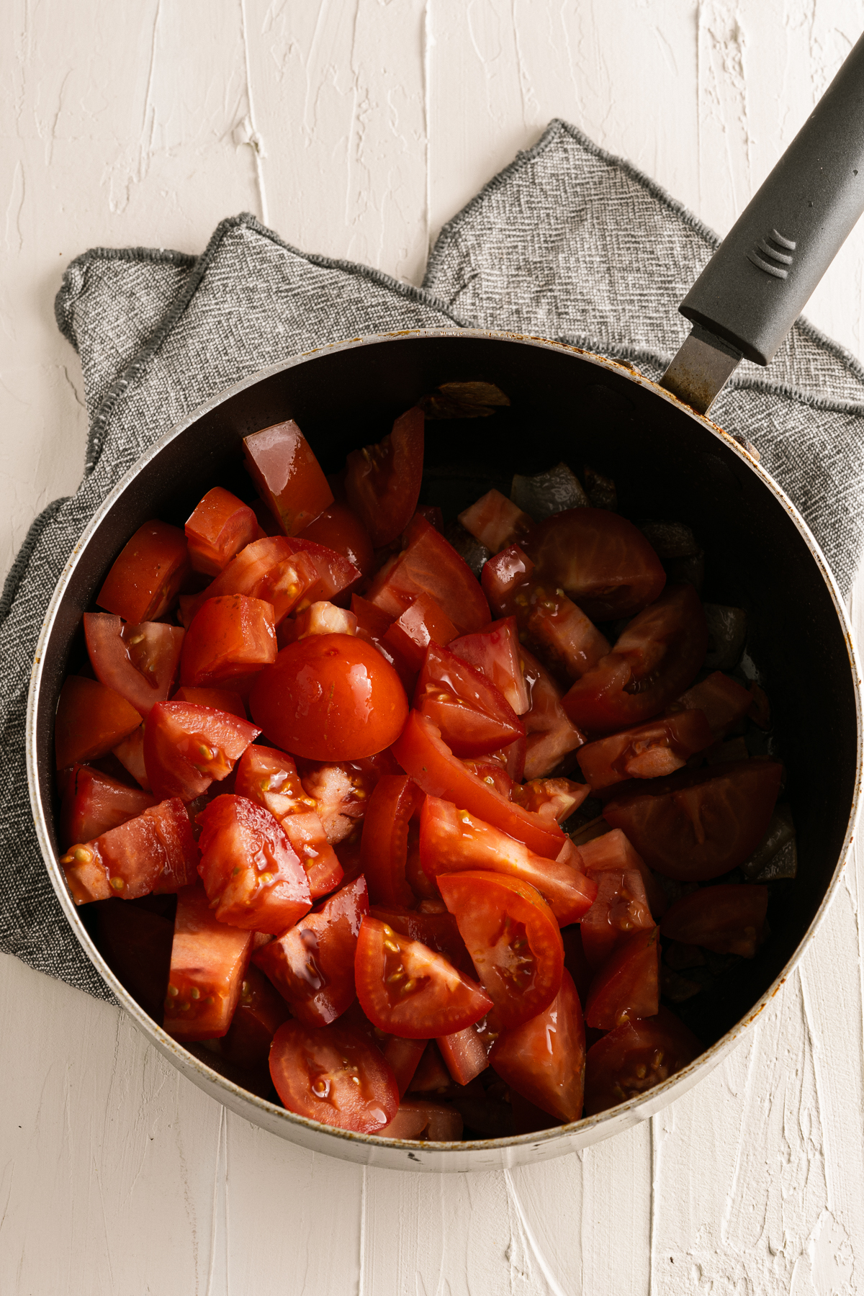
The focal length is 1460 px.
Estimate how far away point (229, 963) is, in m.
0.353
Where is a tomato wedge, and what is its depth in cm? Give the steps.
Pixel: (507, 941)
Endpoints: (474, 873), (541, 1011)
Span in the image = √((541 - 474)² + (1011 - 873)²) = 153 px
Actual span ≈ 3.8 cm
Depth = focal length · actual span / span in the image = 1460 · 3.8 / 153 = 36.3 cm
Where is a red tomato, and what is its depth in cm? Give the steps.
Pixel: (700, 818)
Endpoints: (630, 839), (779, 790)
Span in the image = √((779 - 630)² + (839 - 790)²) = 157 px
Actual span ≈ 4.2 cm
Depth = focal length · actual span / span in the image = 1460 · 4.2 / 157 = 39.1 cm
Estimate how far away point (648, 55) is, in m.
0.468
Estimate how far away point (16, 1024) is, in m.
0.406
